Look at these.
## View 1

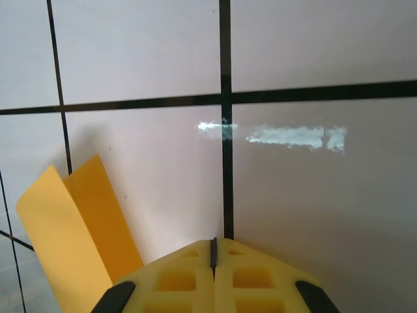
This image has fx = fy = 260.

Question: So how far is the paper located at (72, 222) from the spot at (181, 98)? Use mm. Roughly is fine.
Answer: I'd say 78 millimetres.

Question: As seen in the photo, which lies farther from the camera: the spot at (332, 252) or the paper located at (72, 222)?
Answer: The paper located at (72, 222), it's more distant.

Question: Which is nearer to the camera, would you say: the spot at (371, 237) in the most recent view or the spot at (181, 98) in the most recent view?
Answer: the spot at (371, 237) in the most recent view

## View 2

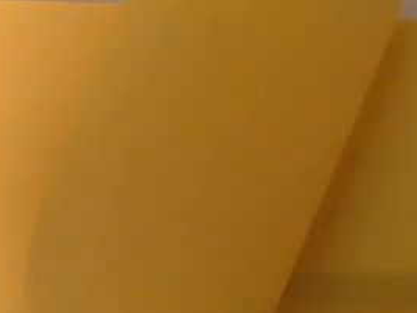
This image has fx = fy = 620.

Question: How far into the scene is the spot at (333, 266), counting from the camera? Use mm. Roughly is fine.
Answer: About 72 millimetres from the camera.

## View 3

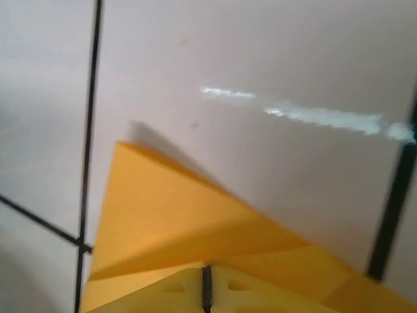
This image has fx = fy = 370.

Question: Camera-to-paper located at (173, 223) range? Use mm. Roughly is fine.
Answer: 113 millimetres.

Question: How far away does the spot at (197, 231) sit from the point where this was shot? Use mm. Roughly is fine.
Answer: Estimated at 109 millimetres.

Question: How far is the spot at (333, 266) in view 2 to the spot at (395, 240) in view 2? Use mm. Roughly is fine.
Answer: About 8 millimetres.

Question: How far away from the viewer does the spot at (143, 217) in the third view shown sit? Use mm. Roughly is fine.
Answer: 119 millimetres or so.

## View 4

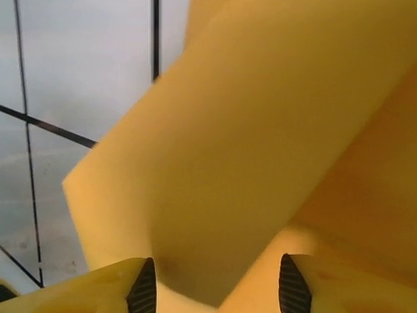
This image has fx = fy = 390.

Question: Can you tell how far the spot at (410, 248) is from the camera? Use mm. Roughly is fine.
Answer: The camera is 83 millimetres from the spot at (410, 248).

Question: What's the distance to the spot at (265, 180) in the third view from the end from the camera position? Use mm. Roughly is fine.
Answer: It's 71 millimetres away.

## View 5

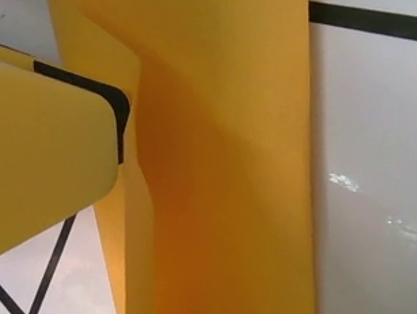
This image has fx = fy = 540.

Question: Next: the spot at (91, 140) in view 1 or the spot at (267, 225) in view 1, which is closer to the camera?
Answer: The spot at (267, 225) in view 1 sits closer.

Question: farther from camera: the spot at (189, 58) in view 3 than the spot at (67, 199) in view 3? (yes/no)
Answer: No.

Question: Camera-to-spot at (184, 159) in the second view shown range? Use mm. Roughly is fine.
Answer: Depth: 75 millimetres.

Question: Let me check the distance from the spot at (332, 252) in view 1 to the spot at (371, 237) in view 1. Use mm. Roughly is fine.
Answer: About 12 millimetres.

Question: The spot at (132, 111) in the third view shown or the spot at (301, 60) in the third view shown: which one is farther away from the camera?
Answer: The spot at (132, 111) in the third view shown lies farther out.

